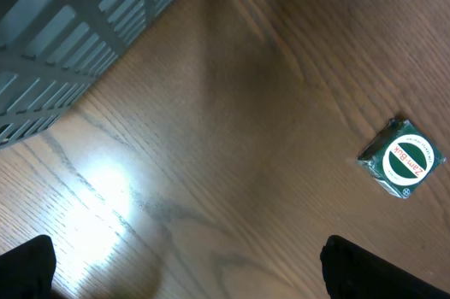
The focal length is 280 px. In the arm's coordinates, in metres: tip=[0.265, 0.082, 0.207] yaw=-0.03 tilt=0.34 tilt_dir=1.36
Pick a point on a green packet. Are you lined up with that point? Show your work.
Green packet: pixel (399, 158)
Where the gripper would land: (172, 161)
Gap right in the picture ≈ 0.249 m
Gap up in the picture ≈ 0.008 m
Picture right, in the arm's axes = (cos(yaw), sin(yaw)) = (cos(-0.03), sin(-0.03)) = (1.000, -0.030)
Picture up, in the arm's axes = (-sin(yaw), cos(yaw)) = (0.030, 1.000)
Move = gap right · picture right + gap up · picture up = 0.249 · (1.000, -0.030) + 0.008 · (0.030, 1.000) = (0.249, 0.001) m
New position = tip + move = (0.265, 0.082) + (0.249, 0.001) = (0.514, 0.083) m
Distance to move = √(0.249² + 0.001²) = 0.249 m
Lined up (within 0.02 m)? 0.249 ≥ 0.02, so no
